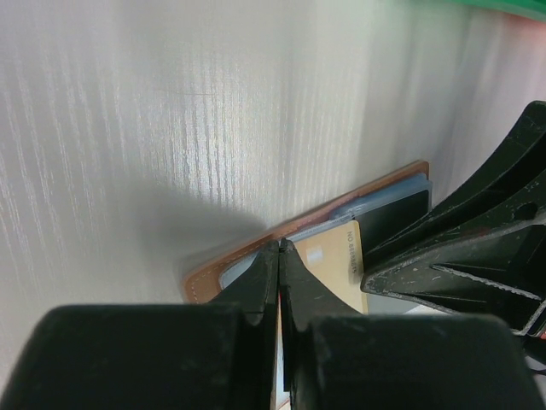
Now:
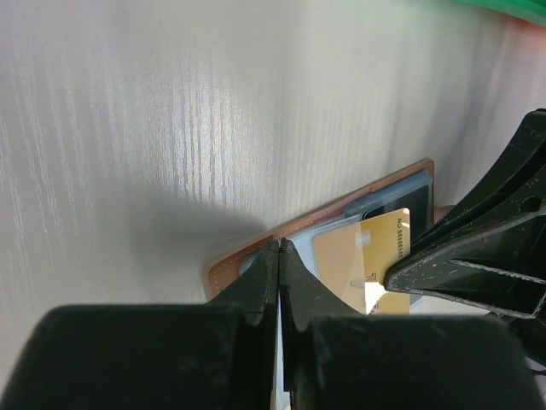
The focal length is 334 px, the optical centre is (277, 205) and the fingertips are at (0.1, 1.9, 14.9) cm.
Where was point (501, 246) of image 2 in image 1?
[491, 254]
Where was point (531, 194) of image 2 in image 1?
[529, 199]
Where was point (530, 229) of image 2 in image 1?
[523, 238]
